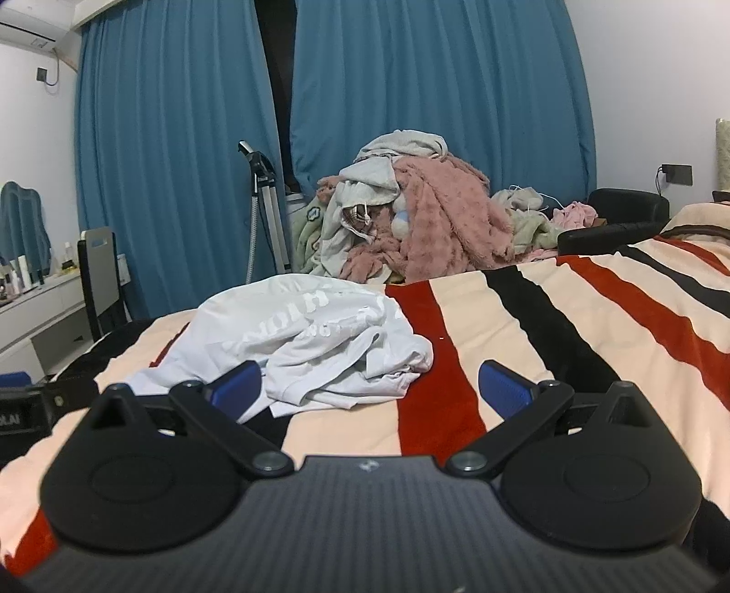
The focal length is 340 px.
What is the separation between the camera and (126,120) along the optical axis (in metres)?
1.402

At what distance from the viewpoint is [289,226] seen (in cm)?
164.3

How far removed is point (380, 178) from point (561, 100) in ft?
4.239

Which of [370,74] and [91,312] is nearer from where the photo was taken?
[91,312]

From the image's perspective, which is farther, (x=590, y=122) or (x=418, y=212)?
(x=590, y=122)

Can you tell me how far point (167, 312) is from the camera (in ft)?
5.573

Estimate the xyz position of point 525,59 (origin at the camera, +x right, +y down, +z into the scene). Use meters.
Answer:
(0.865, -1.253, 1.443)

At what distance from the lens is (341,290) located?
25.42 inches

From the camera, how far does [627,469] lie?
0.043m

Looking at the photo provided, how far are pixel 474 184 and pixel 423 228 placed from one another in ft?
1.068

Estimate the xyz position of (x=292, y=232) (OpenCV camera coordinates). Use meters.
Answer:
(-0.371, -0.234, 1.556)

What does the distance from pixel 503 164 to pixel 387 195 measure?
82.5 cm

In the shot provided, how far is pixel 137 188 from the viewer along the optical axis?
1513mm

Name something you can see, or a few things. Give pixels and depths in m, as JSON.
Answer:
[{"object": "bed cover", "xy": [570, 319], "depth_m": 0.480}]

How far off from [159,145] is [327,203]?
1071 millimetres

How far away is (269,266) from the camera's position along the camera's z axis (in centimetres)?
154.9

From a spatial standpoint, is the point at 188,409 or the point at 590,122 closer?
the point at 188,409

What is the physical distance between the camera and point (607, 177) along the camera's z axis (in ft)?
5.042
